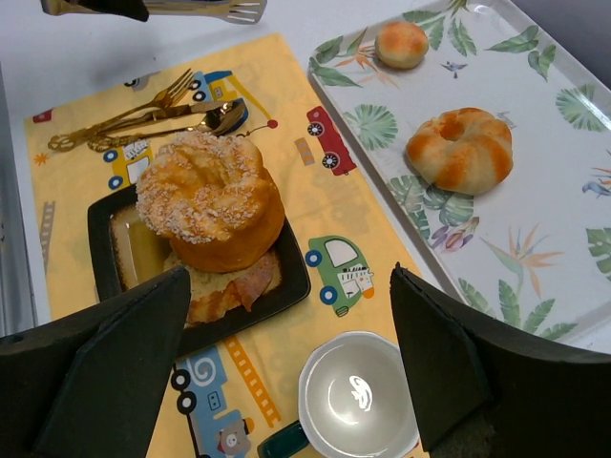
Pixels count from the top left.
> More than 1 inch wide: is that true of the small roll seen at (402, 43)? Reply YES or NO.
YES
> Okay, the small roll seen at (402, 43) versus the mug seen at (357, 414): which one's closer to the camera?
The mug
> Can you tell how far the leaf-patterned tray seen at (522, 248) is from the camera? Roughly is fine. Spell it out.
Fifteen inches
